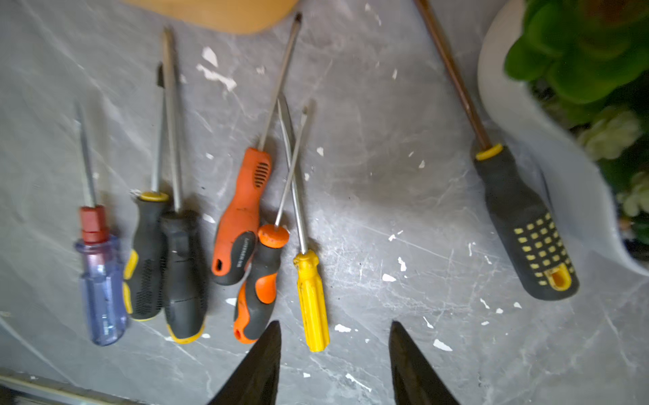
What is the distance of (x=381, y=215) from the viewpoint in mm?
160

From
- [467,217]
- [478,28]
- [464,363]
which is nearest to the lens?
[478,28]

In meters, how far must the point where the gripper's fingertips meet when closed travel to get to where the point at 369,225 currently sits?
0.082

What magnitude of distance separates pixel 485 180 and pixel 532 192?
0.084ft

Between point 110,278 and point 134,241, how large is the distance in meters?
0.045

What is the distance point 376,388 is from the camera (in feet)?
0.648

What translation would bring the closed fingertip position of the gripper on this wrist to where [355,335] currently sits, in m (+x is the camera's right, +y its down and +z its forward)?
(0.023, 0.051, 0.090)

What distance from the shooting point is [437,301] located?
174 mm

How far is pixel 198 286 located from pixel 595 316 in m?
0.296

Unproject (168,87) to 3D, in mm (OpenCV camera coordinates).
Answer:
(-100, -68, 144)

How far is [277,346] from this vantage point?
0.089m

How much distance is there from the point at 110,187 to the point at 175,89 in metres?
0.084

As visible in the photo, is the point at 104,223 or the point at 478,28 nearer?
the point at 478,28

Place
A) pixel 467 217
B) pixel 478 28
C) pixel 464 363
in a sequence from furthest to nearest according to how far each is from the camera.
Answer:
pixel 464 363 > pixel 467 217 > pixel 478 28

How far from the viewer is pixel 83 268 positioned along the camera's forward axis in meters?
0.165

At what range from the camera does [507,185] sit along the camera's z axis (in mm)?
131

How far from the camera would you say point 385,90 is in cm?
14.1

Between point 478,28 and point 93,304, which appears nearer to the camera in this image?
point 478,28

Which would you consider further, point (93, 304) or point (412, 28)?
point (93, 304)

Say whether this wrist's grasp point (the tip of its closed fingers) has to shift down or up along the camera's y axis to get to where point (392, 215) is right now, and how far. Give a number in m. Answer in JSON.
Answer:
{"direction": "up", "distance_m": 0.042}

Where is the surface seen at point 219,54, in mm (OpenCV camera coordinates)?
(-66, -85, 140)

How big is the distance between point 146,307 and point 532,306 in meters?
0.284

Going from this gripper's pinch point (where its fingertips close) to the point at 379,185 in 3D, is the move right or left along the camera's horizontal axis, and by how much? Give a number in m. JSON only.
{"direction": "right", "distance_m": 0.036}

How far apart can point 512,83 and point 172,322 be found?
23.7cm

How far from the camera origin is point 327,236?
0.166 meters

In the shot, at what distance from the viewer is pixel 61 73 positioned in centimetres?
14.7

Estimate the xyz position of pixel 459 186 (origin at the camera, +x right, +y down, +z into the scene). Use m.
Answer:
(0.089, -0.010, 0.152)
